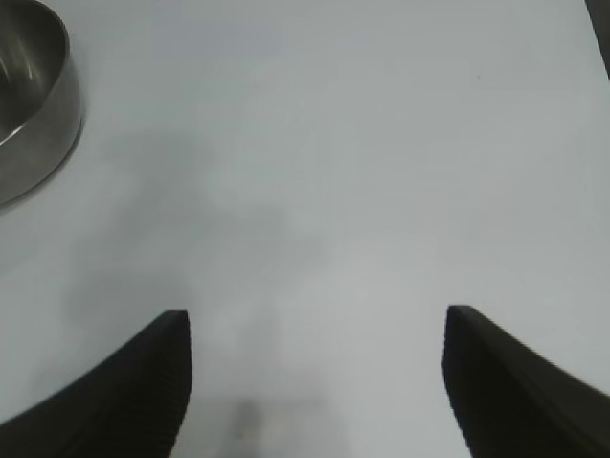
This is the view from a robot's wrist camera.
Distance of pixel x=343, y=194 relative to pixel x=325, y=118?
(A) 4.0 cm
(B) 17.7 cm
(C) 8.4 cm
C
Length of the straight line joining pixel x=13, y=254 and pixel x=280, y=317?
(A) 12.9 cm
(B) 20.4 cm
B
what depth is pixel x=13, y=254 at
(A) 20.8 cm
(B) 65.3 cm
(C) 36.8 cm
C
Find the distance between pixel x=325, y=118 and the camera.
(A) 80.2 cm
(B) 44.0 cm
B
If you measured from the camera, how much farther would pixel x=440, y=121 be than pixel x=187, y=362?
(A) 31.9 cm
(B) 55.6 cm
A
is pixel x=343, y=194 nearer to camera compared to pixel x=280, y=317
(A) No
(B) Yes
A
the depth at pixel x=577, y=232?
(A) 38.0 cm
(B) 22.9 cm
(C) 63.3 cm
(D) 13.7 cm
A
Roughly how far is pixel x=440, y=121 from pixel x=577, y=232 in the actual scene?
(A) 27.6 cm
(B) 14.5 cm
B
